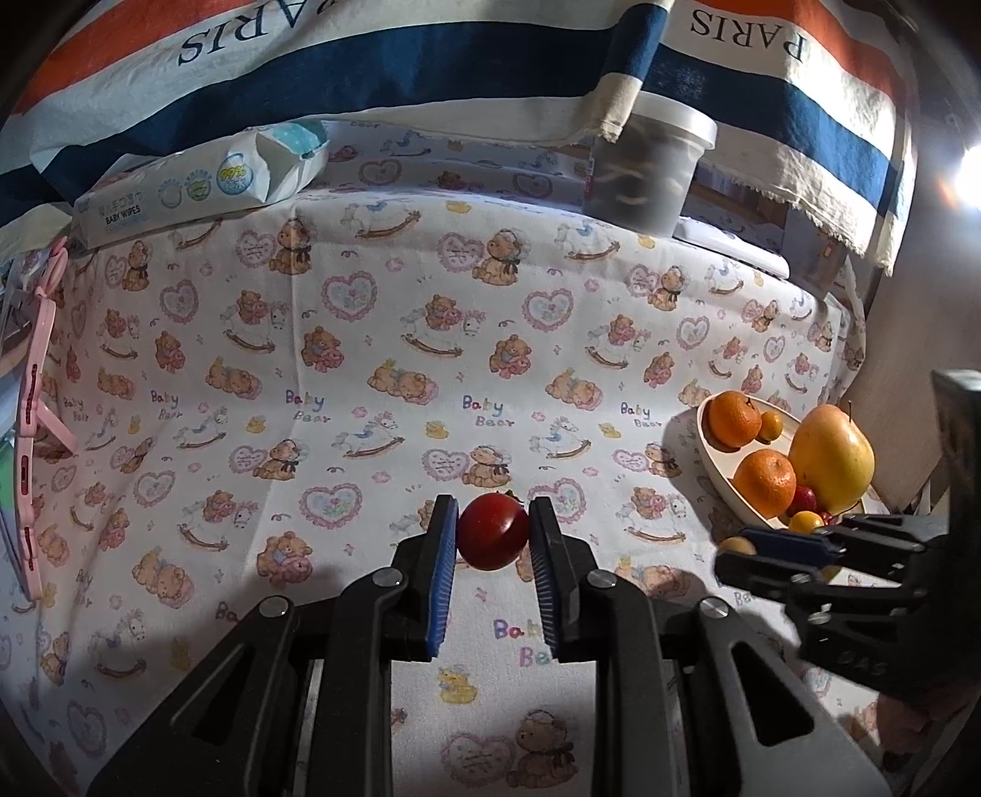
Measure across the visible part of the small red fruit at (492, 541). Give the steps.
Real size: about 2.6 cm
Opposite edges: (492, 492), (492, 571)
Apparent size = 571 - 492 = 79 px
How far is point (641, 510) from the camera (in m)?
0.22
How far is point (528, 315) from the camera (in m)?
0.25
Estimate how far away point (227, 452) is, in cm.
20.8
